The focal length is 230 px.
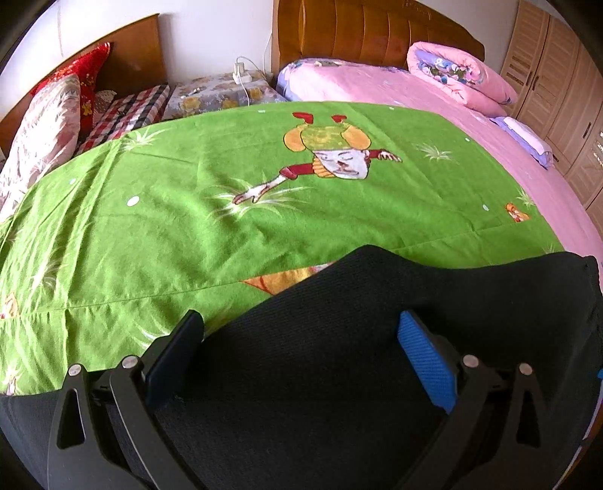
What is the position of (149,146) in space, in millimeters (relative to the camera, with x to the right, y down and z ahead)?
(-179, -122, 215)

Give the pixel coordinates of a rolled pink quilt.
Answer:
(459, 75)

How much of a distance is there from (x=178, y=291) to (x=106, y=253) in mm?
79

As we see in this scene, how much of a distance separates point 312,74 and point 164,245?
3.083 feet

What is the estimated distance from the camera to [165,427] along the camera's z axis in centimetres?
7.2

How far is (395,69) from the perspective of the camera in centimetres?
99.1

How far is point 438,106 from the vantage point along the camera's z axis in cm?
67.7

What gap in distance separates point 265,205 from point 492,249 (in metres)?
0.21

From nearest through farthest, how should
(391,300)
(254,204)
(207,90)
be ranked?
(391,300) → (254,204) → (207,90)

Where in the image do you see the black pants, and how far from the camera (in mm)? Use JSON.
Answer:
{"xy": [339, 357], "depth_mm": 99}

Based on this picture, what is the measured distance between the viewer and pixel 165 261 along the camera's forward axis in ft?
0.44

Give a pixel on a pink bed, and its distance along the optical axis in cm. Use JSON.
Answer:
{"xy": [377, 85], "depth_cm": 70.5}

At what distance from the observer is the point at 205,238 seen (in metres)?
0.15

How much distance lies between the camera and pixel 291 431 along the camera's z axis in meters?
0.08

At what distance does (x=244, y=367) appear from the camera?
97 millimetres

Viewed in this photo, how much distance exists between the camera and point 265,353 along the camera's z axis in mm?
100

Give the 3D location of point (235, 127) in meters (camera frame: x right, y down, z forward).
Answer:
(-0.074, -0.139, 0.235)

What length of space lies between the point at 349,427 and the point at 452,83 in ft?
4.67

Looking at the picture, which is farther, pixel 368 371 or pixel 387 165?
pixel 387 165

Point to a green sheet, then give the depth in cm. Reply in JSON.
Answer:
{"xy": [188, 210], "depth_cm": 16.0}

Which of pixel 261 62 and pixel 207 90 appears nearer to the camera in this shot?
pixel 207 90

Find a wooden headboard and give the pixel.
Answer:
[369,34]
